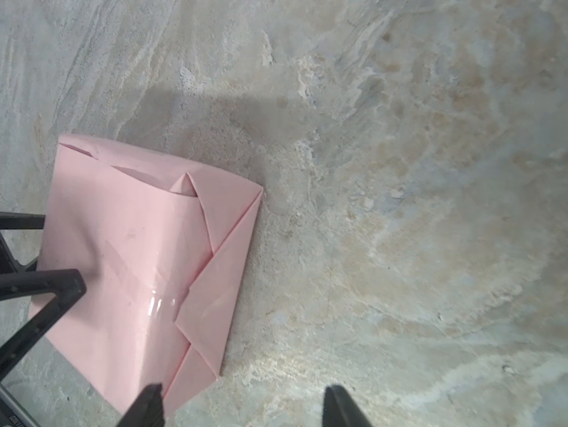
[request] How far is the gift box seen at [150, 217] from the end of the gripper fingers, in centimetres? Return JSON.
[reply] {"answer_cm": 11.5}
